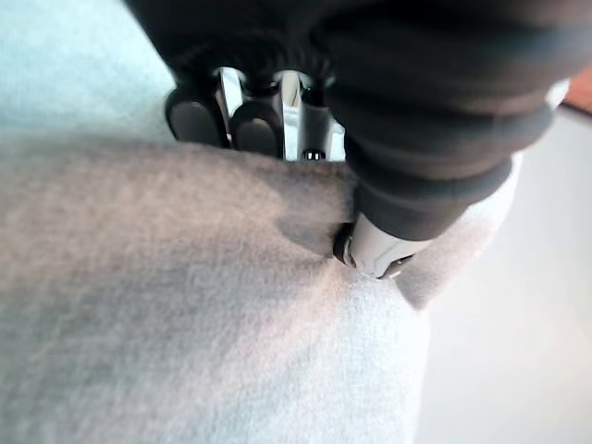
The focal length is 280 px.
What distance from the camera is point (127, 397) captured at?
0.369 ft

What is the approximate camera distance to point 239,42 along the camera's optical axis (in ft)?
0.232

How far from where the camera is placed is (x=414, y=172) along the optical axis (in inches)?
2.67

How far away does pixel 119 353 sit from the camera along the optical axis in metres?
0.114

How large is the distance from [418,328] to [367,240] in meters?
0.080

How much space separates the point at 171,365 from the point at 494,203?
0.518 feet

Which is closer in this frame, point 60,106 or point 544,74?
point 544,74

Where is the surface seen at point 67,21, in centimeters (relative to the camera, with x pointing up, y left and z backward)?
(11.7, 13.2, -15.6)

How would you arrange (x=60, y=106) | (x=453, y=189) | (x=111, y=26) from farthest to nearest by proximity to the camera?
(x=111, y=26)
(x=60, y=106)
(x=453, y=189)

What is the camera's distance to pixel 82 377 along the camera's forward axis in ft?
0.363

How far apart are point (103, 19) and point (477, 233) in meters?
0.234

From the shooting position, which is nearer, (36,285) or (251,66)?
(251,66)

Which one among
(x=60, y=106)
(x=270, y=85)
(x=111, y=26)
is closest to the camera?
(x=270, y=85)

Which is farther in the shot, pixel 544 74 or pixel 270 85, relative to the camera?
pixel 270 85

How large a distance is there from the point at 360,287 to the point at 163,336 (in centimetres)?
9.0

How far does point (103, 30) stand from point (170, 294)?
0.512 ft

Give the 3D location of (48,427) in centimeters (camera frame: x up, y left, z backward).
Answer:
(-7.5, 9.6, -10.4)

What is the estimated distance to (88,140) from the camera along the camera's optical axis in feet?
0.383

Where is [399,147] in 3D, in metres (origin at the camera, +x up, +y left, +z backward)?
(0.018, -0.022, -0.063)

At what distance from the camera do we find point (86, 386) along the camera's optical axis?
11.1 centimetres

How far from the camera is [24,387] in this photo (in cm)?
10.4

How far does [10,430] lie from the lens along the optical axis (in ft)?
0.320

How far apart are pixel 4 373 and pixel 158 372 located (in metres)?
0.052
